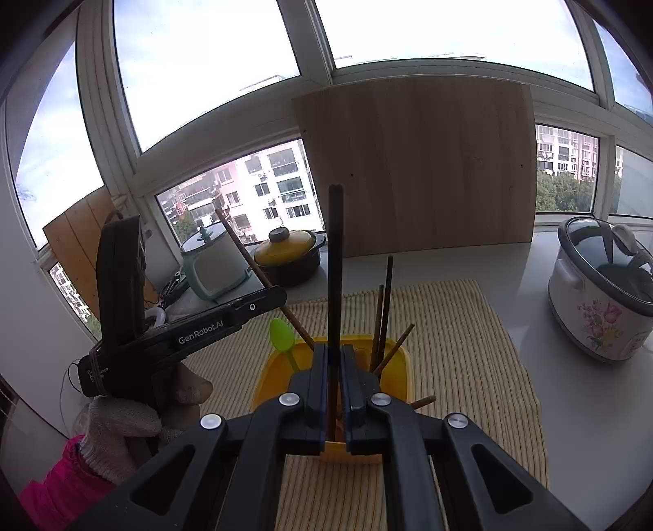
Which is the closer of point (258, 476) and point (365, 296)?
point (258, 476)

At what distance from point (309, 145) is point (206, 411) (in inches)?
22.34

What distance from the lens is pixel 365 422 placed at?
0.238ft

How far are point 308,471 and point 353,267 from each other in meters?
0.448

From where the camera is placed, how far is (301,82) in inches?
16.67

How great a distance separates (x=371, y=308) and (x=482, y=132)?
1.497 feet

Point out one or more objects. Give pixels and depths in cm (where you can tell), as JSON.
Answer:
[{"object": "black chopstick", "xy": [336, 262]}, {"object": "yellow-lidded black pot", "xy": [290, 257], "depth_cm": 54.5}, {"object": "floral rice cooker", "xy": [600, 290]}, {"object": "white-and-teal cooker", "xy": [212, 262], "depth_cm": 58.4}, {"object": "green plastic spoon", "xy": [283, 335], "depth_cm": 24.3}, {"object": "wooden board", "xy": [416, 163], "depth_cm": 47.3}]

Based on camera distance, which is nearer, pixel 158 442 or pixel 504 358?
pixel 158 442

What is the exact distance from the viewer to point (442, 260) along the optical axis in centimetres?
53.7

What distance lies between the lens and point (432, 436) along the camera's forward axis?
0.208 ft

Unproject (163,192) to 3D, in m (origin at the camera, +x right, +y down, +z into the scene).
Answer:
(-0.571, -0.318, 0.693)

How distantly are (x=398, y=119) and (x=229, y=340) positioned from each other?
58.1 centimetres

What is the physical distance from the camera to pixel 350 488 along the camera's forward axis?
0.749ft

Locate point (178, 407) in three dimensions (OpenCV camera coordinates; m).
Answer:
(-0.113, 0.093, 0.147)

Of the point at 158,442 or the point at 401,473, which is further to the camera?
the point at 158,442

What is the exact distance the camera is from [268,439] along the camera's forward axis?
6.0 centimetres

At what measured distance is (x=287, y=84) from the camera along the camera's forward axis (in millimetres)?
428

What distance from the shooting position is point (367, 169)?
0.503 metres
